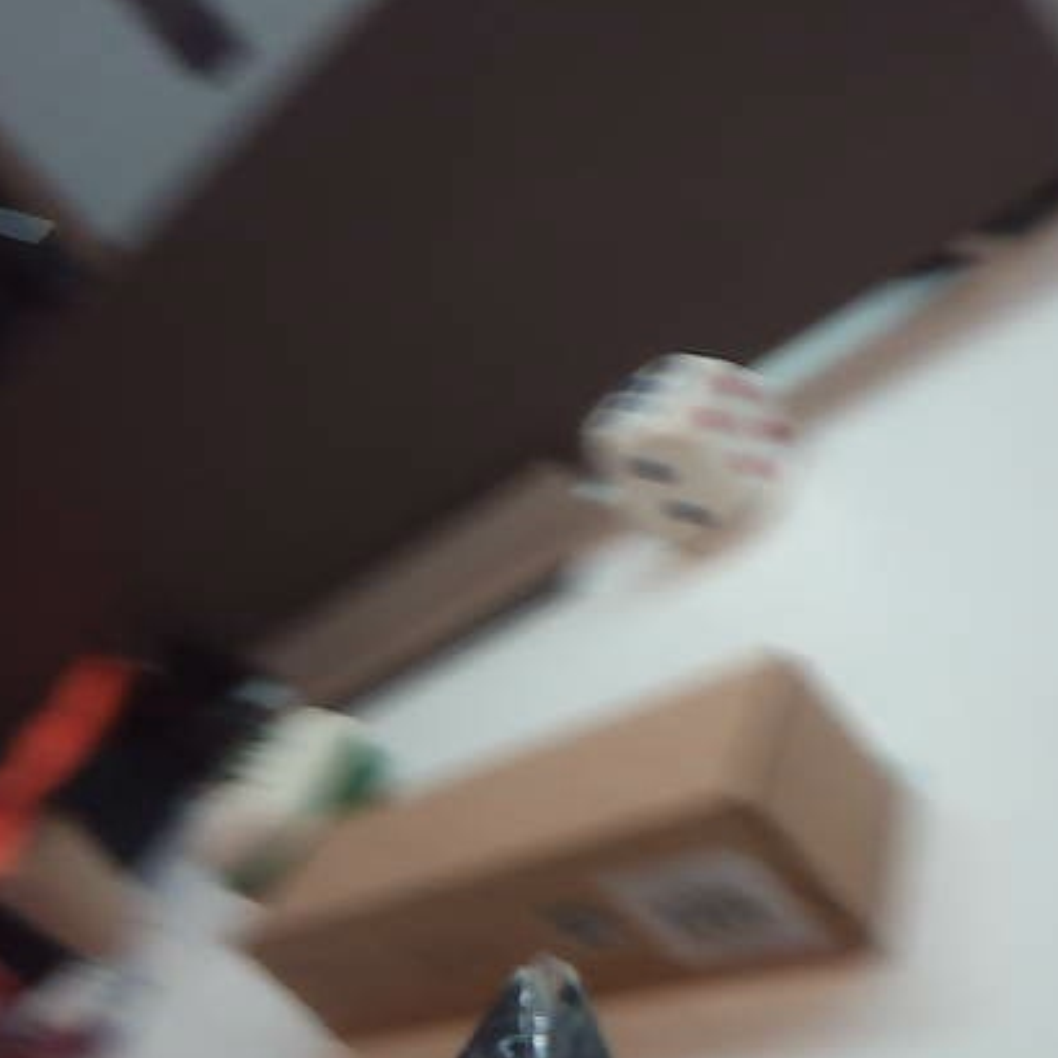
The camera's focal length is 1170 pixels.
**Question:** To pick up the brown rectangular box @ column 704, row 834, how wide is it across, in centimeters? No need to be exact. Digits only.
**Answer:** 9

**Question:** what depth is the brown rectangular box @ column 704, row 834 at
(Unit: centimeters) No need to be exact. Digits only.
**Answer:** 34

